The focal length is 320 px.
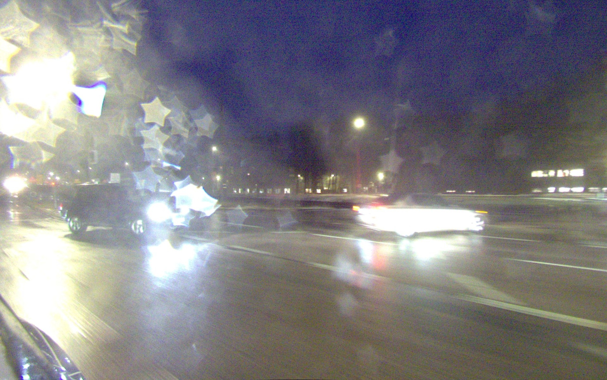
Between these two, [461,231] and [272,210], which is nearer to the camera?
[461,231]

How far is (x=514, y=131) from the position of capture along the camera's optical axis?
45.0 meters

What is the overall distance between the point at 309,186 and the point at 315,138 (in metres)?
9.50

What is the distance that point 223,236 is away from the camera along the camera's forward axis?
34.4ft

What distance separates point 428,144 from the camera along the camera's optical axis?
48.4m

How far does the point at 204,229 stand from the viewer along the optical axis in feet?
40.8

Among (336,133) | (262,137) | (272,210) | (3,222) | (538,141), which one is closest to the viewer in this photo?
(3,222)

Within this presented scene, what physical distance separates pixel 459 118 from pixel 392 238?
5158 cm

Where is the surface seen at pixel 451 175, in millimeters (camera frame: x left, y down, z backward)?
(-23977, -1991, -49372)

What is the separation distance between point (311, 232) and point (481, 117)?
162 ft

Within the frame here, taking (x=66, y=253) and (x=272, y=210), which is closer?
(x=66, y=253)

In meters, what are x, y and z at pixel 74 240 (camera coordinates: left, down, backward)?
(6.72, 1.50, -9.44)

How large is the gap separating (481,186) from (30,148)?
59.6 meters

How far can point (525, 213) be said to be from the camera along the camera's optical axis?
57.9 feet

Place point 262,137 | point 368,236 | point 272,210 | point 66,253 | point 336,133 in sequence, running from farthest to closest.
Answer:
point 262,137 > point 336,133 > point 272,210 > point 368,236 > point 66,253

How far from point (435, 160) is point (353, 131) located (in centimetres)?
1569

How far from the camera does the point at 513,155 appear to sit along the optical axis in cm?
4291

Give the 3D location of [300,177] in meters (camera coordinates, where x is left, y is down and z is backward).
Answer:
(-0.33, -2.18, -64.40)

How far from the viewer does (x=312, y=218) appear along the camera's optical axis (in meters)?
16.8

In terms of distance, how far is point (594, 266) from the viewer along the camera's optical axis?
30.6ft

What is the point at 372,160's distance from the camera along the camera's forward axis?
208 feet

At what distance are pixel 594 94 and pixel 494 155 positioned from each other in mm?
40312

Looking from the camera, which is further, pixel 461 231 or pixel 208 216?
pixel 208 216
